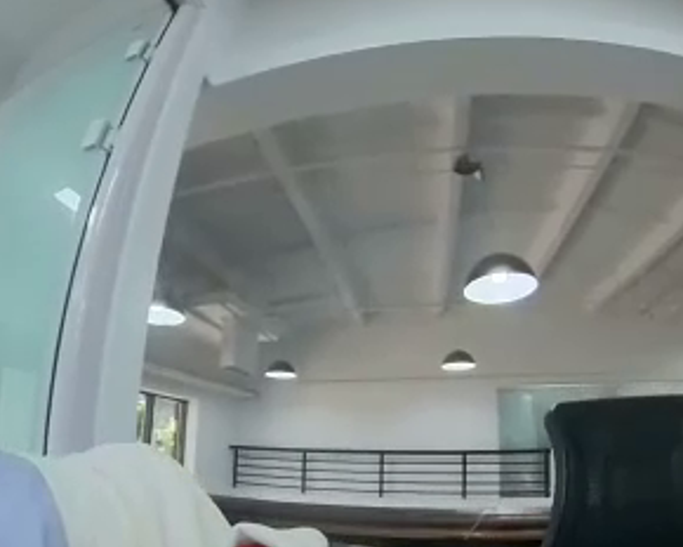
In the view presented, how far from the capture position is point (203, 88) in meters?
1.068

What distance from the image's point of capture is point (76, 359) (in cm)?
54.3

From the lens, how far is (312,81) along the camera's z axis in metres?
1.058

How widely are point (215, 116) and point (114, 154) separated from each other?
0.504 m

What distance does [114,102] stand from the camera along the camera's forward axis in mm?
763

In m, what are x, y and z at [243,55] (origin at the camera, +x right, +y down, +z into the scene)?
(-0.300, -0.706, 1.092)

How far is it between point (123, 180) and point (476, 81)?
98.7 cm

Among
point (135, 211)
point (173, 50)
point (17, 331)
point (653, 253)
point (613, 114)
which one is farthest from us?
point (653, 253)

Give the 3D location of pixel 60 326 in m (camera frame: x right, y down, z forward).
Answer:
(-0.521, 0.072, 0.556)

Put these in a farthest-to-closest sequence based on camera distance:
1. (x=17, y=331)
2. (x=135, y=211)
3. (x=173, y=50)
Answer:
(x=173, y=50), (x=135, y=211), (x=17, y=331)

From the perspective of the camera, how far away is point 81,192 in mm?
660

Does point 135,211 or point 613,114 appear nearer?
point 135,211

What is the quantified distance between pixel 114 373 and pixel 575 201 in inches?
170.26

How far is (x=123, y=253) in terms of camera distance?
65.6cm

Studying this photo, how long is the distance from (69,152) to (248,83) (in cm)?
58.0

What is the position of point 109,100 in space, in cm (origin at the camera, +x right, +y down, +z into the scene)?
(-52.9, -43.2, 75.0)

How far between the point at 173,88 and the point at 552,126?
327.1 cm

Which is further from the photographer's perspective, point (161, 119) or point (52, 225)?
point (161, 119)

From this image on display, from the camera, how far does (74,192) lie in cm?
64.7

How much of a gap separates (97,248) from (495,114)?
10.646ft

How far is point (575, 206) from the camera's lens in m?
3.596

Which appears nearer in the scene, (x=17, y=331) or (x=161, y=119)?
(x=17, y=331)

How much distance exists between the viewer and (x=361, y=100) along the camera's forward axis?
1.119 m
